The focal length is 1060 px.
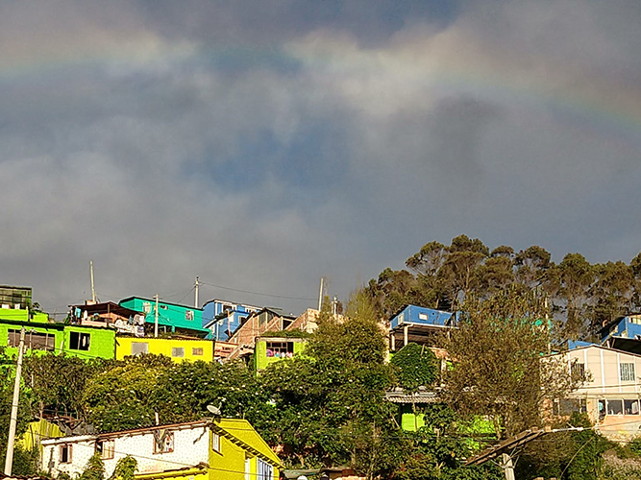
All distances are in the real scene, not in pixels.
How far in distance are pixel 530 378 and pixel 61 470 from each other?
79.9 ft

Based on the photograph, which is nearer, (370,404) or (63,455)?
(63,455)

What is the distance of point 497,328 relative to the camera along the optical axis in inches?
2234

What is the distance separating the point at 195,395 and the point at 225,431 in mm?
9824

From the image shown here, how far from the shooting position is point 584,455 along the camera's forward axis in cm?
5065

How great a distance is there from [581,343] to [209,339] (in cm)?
2652

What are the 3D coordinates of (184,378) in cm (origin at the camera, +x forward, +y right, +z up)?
(5174, -665, -682)

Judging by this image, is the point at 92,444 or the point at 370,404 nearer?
the point at 92,444

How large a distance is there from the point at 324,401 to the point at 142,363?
15.9 m

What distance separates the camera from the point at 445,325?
234 ft

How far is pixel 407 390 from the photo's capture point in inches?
2257

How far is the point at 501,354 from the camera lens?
54.7 metres

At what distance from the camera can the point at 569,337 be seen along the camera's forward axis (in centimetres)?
7196

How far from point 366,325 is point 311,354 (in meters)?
4.60

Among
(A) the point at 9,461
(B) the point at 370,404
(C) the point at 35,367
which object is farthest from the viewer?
(C) the point at 35,367

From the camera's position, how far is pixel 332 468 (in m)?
47.4

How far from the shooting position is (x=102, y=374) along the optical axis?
55.4 meters

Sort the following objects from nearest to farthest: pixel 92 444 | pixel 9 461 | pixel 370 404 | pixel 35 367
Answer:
1. pixel 9 461
2. pixel 92 444
3. pixel 370 404
4. pixel 35 367

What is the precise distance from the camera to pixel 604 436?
55.7 meters

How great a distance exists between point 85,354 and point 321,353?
17142 millimetres

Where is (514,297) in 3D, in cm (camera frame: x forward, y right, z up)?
(6085, 1083, -321)

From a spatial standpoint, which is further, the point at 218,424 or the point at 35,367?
the point at 35,367

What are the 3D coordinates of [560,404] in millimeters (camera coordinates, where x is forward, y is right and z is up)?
(56889, 12488, -8623)
